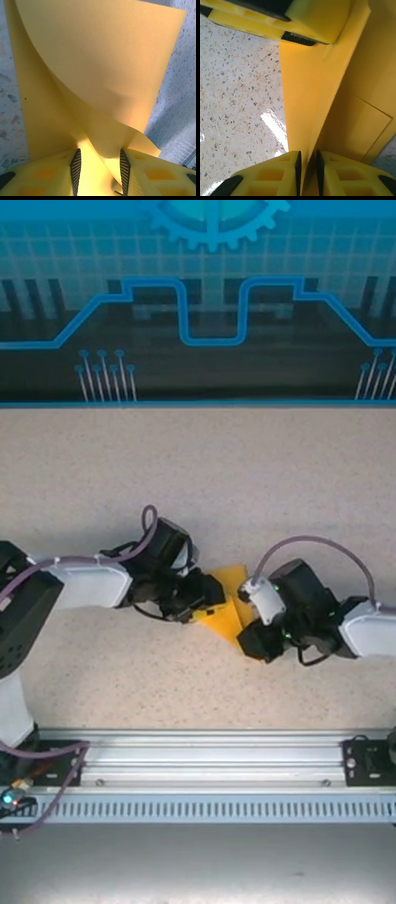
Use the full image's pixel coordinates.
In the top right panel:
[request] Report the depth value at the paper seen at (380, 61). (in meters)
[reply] I'd say 0.085 meters.
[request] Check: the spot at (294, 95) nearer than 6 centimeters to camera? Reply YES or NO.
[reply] NO
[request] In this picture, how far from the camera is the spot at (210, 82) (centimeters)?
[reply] I'd say 14.6 centimeters.
